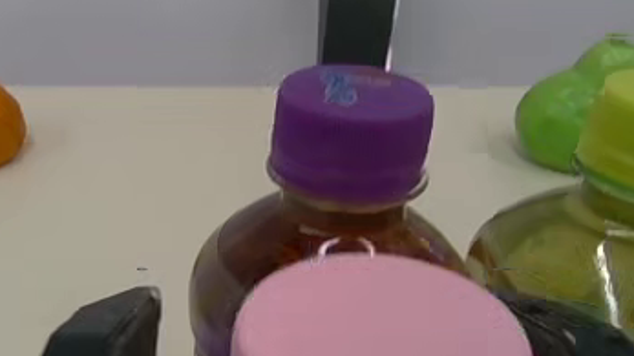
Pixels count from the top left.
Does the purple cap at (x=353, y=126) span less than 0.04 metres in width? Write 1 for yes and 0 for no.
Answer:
1
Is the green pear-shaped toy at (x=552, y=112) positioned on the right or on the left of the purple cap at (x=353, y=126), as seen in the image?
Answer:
Right.
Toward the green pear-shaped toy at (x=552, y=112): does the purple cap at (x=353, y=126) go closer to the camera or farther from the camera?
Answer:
Farther.
